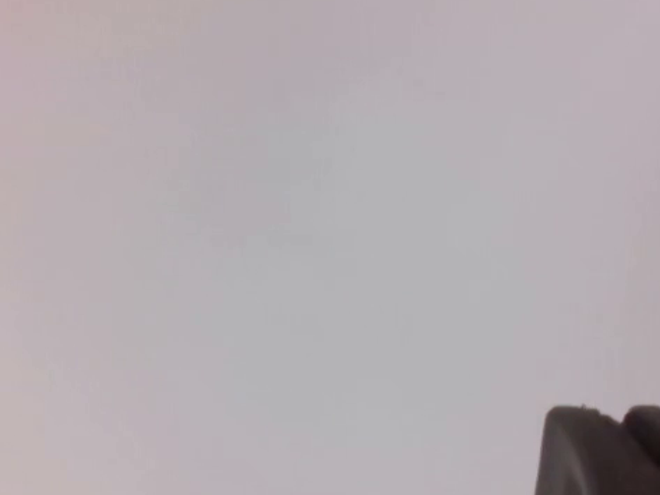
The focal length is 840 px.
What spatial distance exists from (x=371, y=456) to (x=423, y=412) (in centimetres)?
4.6

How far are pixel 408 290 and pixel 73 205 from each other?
0.704ft

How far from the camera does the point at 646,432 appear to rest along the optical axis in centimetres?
10.2

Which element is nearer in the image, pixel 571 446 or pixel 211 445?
pixel 571 446

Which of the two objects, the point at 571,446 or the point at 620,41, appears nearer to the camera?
the point at 571,446

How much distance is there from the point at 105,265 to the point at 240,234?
86 millimetres

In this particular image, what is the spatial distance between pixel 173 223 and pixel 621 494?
0.446 m

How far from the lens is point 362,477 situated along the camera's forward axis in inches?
22.15

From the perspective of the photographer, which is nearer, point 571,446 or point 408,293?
point 571,446

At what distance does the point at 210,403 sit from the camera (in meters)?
0.541

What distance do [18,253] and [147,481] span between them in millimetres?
171

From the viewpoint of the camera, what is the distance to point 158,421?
21.23 inches

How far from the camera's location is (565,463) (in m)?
0.100

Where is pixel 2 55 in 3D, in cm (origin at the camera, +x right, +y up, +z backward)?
(-18.8, 11.0, -48.3)

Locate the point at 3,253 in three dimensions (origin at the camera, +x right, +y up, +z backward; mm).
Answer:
(-199, -3, -507)

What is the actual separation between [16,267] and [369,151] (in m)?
0.228

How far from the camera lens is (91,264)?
514 mm

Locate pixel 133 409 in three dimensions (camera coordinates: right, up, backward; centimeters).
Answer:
(-12.7, -10.5, -53.6)

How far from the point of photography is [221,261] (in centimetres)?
52.3

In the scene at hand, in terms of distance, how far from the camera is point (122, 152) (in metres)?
0.502

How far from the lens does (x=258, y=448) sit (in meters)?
0.551
